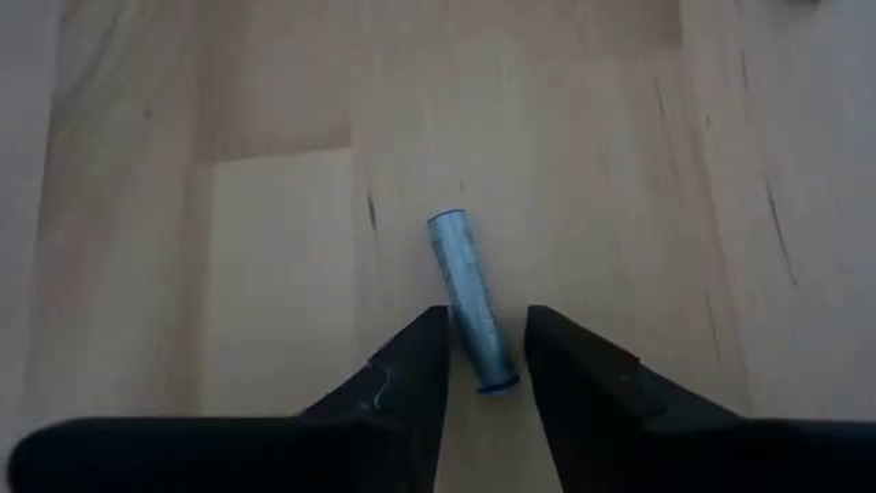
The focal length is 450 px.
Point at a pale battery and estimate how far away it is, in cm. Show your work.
Location: (470, 297)
Edges: (442, 212), (500, 392)
Size in the image = sqrt((500 - 442)^2 + (392 - 212)^2) = 189 px
Actual size ≈ 4.4 cm
Depth = focal length * actual size / size in the image = 450 * 4.4 / 189 = 10.5 cm
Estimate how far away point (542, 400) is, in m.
0.092
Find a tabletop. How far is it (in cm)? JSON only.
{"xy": [205, 206], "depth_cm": 12.1}
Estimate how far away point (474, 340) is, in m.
0.102
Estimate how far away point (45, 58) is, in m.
0.136
